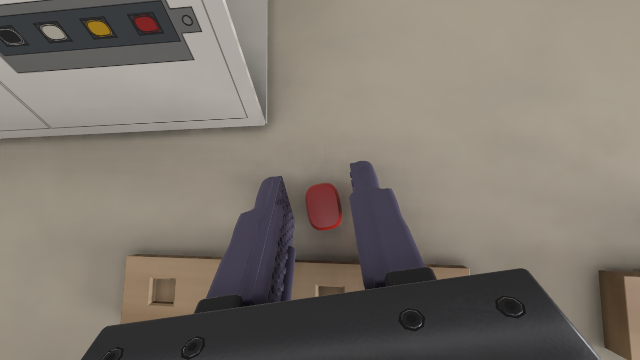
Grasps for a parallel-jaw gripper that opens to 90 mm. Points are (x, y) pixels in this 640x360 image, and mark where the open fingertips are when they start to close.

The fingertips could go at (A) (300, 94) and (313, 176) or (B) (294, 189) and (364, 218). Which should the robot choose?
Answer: B

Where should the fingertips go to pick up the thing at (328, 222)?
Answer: [[292, 209], [360, 205]]

